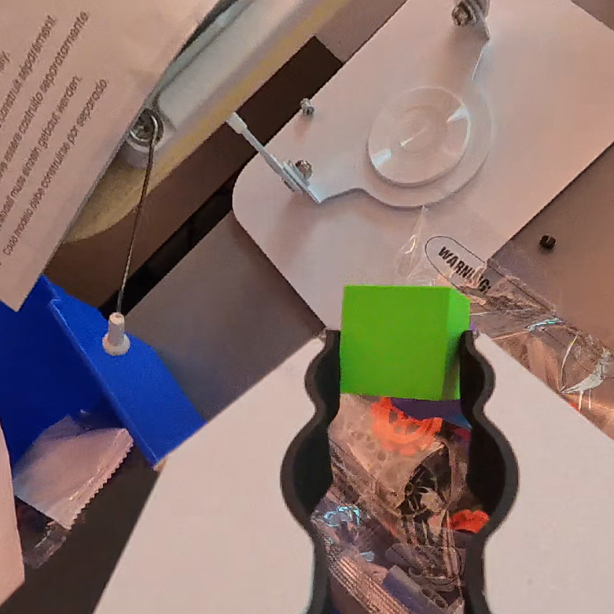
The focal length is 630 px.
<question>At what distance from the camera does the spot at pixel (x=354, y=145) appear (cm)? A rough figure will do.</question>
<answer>about 41 cm</answer>
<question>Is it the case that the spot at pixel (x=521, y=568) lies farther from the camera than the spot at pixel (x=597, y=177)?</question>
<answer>no</answer>
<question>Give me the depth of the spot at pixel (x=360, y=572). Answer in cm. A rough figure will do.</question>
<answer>about 29 cm</answer>
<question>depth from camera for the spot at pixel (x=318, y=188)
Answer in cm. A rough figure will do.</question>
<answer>about 41 cm</answer>
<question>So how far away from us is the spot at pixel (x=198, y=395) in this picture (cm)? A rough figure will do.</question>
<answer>about 41 cm</answer>
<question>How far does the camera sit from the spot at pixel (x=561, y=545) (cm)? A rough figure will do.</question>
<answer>about 7 cm</answer>
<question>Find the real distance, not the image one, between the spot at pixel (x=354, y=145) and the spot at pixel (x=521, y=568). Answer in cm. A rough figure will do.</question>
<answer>about 36 cm</answer>
